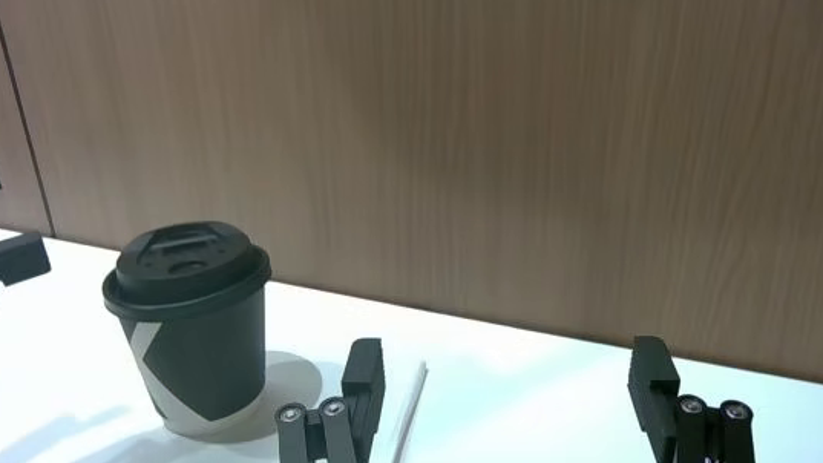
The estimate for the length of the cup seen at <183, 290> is 12 centimetres.
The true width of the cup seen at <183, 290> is 7 centimetres.
